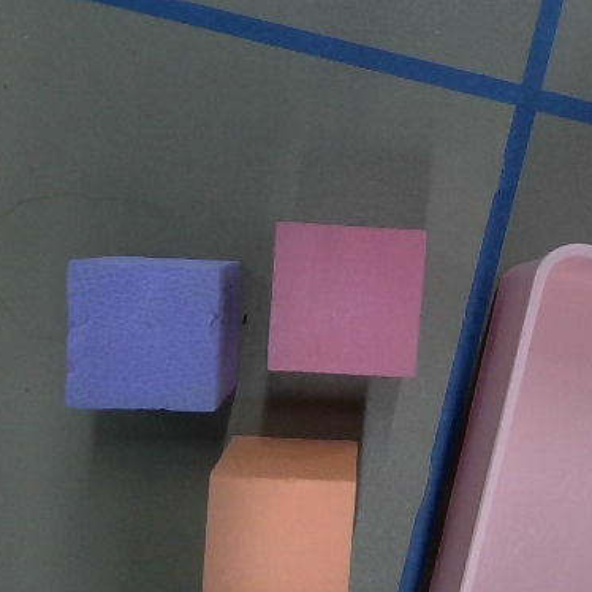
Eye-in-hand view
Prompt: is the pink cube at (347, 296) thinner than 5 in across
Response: yes

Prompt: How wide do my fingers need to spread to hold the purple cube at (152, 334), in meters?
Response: About 0.070 m, judging by the image.

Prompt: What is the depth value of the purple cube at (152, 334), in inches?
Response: 11.3 in, roughly.

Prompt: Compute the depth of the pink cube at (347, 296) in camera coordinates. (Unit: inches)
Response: The depth is 11.4 in.

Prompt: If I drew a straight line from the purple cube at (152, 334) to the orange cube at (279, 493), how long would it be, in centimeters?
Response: That's roughly 8.1 cm.

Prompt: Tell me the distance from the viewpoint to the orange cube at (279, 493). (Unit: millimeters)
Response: About 296 mm.

